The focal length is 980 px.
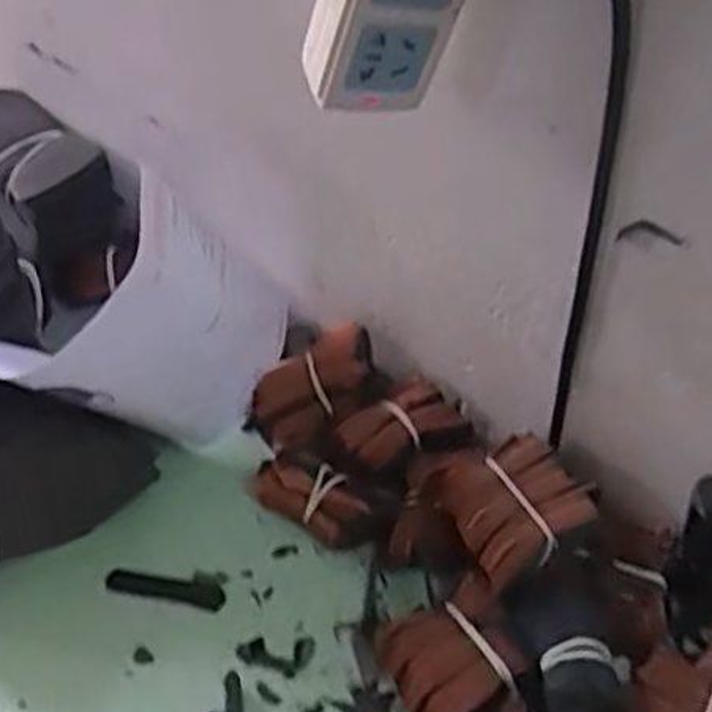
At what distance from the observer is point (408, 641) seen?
1.596ft

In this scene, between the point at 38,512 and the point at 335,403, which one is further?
the point at 335,403

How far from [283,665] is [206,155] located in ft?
1.045

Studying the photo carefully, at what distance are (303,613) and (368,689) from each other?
0.178 ft

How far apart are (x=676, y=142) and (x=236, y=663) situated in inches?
12.75

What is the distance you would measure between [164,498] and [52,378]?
0.117 meters

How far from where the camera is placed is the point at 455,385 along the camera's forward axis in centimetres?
58.4

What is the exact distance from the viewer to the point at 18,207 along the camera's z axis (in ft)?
2.073

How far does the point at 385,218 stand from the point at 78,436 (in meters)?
0.204

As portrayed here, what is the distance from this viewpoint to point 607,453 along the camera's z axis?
21.33 inches

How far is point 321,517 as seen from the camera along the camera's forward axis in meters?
0.545

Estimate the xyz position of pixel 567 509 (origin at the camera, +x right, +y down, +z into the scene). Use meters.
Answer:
(0.108, 0.078, 0.511)

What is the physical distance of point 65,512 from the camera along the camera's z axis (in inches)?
20.96

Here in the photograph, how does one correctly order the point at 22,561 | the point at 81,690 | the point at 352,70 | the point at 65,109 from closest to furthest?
the point at 352,70 → the point at 81,690 → the point at 22,561 → the point at 65,109

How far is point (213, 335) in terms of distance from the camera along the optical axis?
0.548 m

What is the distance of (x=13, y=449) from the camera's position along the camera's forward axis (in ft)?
1.625

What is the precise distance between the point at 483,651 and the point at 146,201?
0.280 metres

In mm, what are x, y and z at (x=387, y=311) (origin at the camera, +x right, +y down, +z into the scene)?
(18, -26, 584)

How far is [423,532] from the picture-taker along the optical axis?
1.756 feet

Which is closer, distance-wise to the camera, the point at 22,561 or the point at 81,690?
the point at 81,690

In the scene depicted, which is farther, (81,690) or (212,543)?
(212,543)

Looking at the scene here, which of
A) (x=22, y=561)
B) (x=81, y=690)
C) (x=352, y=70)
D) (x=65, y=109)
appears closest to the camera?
(x=352, y=70)

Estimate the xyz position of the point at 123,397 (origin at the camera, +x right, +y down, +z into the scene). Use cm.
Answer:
(-12.5, 2.2, 51.9)
